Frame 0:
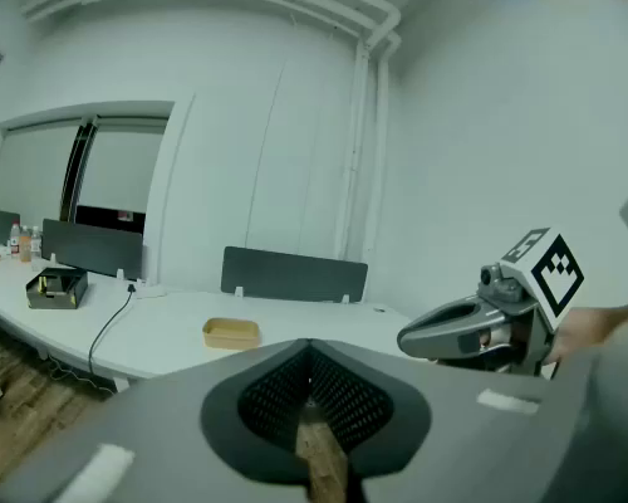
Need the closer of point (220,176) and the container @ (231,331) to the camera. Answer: container @ (231,331)
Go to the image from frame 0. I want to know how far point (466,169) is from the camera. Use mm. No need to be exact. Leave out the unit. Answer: 773
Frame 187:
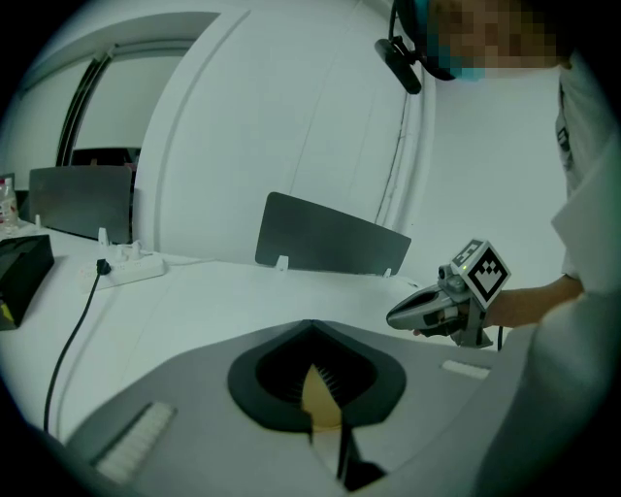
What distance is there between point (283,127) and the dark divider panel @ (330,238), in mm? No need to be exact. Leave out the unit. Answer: 454
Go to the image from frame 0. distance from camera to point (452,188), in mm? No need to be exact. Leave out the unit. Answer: 843
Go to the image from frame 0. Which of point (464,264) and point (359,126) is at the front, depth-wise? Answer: point (464,264)
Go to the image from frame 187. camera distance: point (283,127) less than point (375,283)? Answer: Yes.
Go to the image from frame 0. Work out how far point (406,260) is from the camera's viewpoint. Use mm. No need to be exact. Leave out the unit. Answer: 1087
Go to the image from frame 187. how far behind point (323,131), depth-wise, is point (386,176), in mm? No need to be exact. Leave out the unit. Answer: 204
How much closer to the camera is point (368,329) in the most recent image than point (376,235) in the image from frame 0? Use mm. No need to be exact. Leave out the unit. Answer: 822
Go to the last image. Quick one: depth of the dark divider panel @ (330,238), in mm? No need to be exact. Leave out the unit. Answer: 539
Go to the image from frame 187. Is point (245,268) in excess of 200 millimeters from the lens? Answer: Yes.
